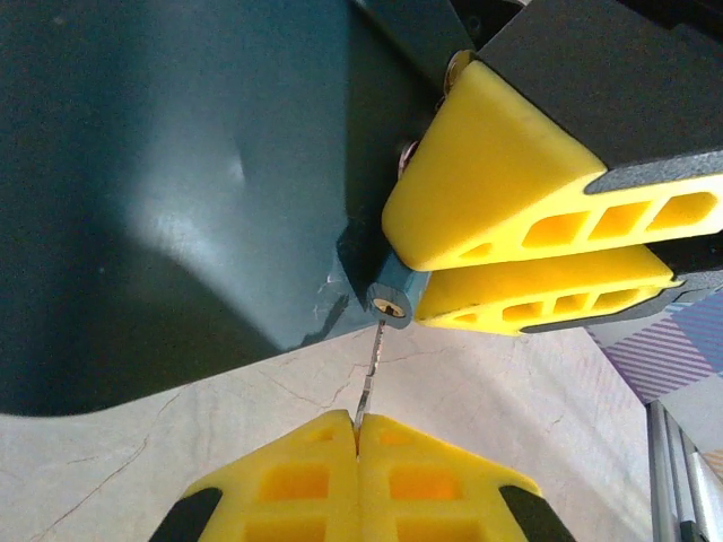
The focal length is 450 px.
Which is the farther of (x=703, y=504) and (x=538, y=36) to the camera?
(x=703, y=504)

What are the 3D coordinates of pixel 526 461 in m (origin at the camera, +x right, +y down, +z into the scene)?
(0.113, 0.124, 0.288)

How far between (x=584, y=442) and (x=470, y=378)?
0.470 feet

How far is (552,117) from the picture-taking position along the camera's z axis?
0.254 feet

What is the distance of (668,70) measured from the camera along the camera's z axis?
79 mm

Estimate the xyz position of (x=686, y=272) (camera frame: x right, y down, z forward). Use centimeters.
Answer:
(7.3, 0.0, 9.6)

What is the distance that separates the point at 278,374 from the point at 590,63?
6.36 inches

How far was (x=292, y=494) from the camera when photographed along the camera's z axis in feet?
0.240

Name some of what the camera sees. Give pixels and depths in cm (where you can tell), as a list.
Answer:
- table (170,474): 14.3 cm
- key (369,378)

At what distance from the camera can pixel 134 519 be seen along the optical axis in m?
0.130

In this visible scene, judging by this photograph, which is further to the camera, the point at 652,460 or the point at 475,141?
the point at 652,460

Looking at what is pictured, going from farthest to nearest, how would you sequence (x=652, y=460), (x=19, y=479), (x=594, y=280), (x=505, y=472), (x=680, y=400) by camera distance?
(x=680, y=400) > (x=652, y=460) > (x=19, y=479) > (x=594, y=280) > (x=505, y=472)

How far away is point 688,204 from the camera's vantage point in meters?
0.077

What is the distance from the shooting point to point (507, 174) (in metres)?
0.078

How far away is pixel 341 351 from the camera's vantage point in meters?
0.232

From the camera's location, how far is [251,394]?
0.181 metres

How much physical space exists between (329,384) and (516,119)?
16.1 centimetres

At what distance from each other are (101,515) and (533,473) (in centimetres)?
25.5
